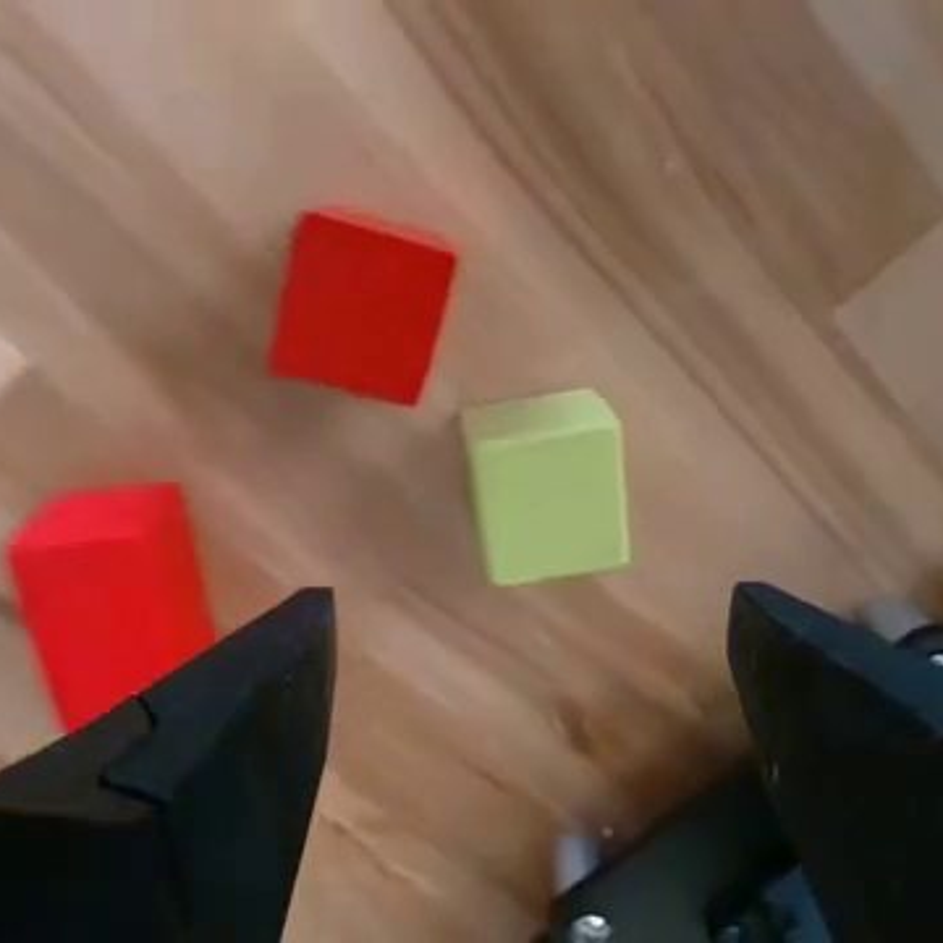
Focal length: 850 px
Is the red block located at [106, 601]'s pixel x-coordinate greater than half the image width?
no
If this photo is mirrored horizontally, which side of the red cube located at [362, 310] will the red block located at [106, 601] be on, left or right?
right
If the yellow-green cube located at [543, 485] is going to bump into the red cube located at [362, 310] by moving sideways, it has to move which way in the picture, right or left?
left
